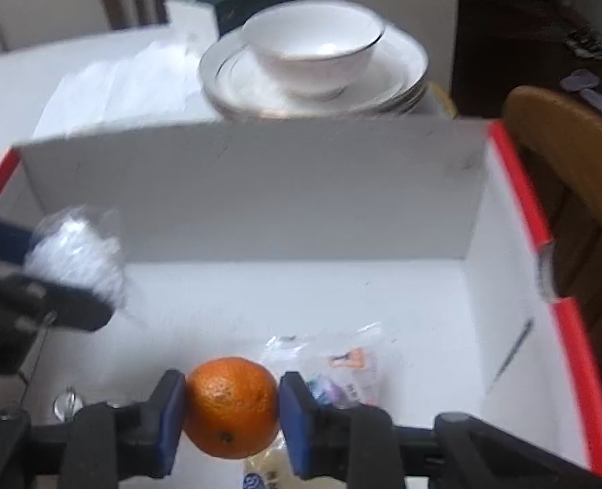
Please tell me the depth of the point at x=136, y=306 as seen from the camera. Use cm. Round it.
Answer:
Around 31 centimetres.
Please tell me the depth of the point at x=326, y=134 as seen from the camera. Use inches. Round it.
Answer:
It's 10 inches away.
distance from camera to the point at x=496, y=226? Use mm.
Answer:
The point at x=496, y=226 sits about 251 millimetres away.
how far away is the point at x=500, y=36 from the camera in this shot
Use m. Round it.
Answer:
Estimated at 2.22 metres.
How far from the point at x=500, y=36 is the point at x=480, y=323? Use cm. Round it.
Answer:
~239 centimetres
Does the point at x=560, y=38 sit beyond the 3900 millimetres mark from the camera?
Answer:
No.
